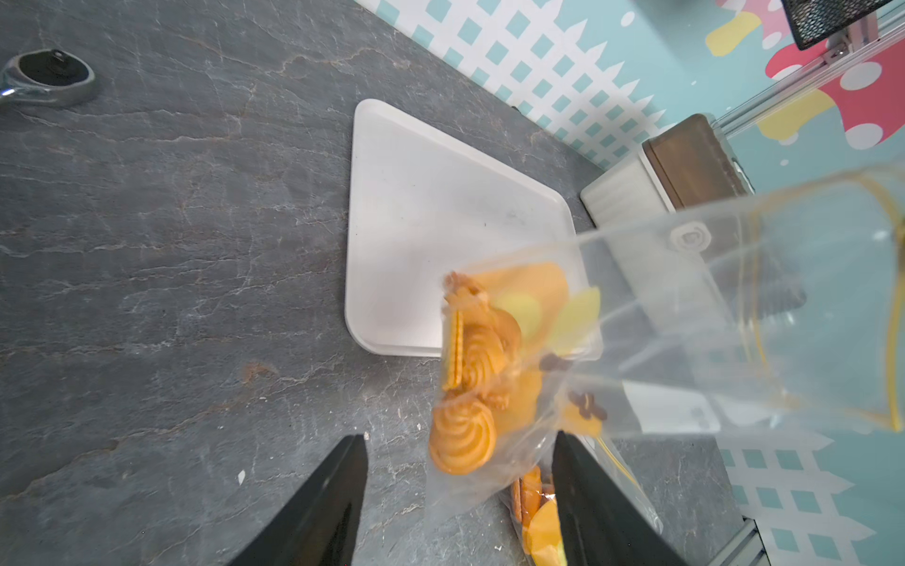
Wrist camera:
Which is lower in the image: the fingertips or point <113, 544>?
point <113, 544>
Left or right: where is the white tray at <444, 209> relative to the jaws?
left
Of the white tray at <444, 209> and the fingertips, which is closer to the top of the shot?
the white tray at <444, 209>
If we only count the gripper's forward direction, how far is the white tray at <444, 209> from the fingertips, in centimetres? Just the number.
30.6
